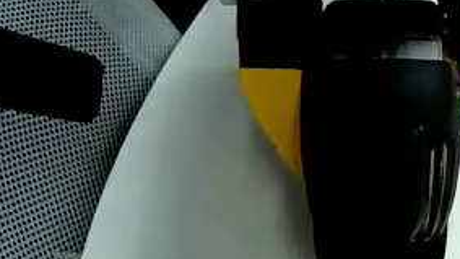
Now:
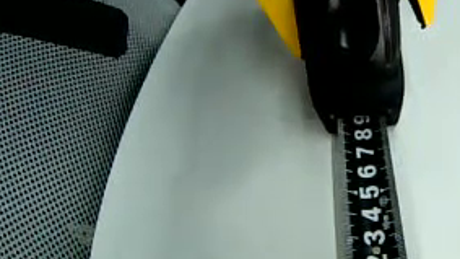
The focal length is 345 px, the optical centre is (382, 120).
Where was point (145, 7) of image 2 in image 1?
[139, 32]
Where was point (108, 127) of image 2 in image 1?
[87, 183]
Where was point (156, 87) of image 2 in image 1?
[140, 150]
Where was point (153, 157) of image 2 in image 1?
[131, 249]
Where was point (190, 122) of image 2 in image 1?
[174, 216]
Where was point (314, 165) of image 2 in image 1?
out of view
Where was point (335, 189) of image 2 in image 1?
out of view
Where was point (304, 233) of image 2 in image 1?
out of view
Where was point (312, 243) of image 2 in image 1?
out of view
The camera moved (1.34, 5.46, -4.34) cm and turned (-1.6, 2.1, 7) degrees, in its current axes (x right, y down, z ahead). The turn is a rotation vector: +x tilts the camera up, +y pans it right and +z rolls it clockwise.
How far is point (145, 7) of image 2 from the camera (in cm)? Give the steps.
In image 1: (139, 32)
Lens distortion: too large to triangulate
Depth by eye ~ 25.4 cm
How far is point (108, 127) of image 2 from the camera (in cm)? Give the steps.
In image 1: (87, 183)
Lens distortion: too large to triangulate
Depth by eye ~ 19.8 cm
